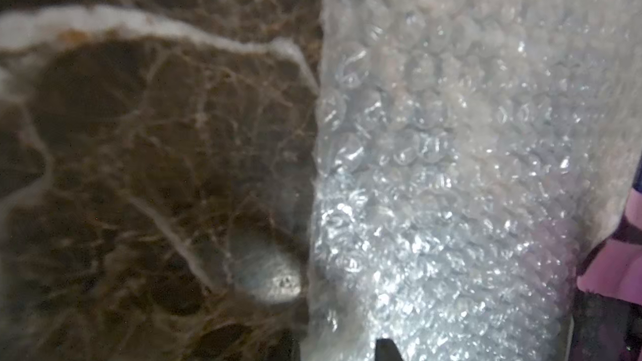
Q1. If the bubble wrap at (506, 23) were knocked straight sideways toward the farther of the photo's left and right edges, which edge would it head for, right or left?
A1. left

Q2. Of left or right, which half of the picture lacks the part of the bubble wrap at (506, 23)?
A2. left

